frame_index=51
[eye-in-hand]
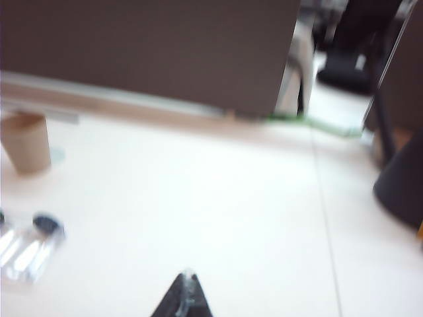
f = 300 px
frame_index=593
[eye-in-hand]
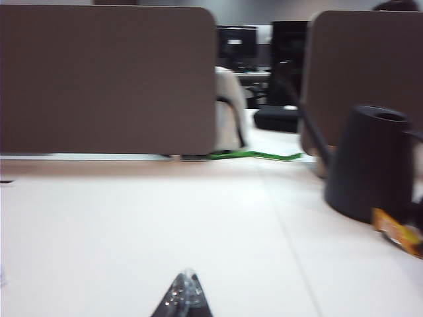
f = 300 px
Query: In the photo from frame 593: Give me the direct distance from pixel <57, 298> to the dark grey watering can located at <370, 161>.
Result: My estimate is 18.1 inches.
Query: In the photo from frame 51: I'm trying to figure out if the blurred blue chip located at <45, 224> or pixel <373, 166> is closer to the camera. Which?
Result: The nearer one is the blurred blue chip located at <45, 224>.
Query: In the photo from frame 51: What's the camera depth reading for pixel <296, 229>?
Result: The camera is 18.3 inches from pixel <296, 229>.
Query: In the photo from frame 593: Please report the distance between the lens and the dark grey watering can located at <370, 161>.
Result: About 18.5 inches from the camera.
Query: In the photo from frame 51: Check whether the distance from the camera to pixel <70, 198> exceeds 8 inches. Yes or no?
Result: Yes.
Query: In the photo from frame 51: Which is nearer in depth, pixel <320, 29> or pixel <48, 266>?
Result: That would be pixel <48, 266>.
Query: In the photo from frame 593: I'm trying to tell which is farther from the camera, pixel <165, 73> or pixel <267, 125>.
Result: Pixel <267, 125> is deeper.
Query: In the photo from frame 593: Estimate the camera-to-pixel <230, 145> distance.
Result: Depth: 30.6 inches.
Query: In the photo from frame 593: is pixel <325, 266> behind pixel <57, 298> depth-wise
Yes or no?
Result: Yes.
